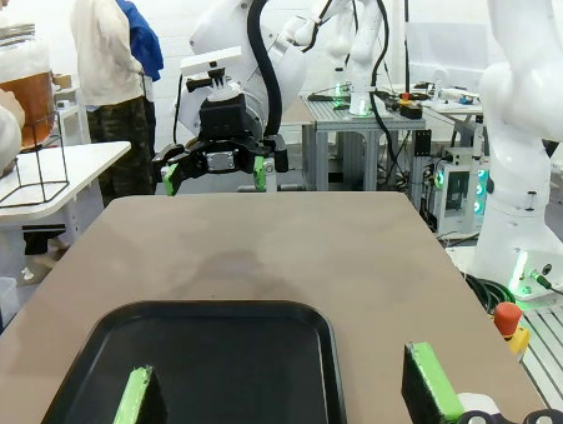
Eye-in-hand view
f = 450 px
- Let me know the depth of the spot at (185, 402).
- 39 centimeters
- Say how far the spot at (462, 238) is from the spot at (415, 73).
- 97 centimeters
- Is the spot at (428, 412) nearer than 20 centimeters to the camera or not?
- yep
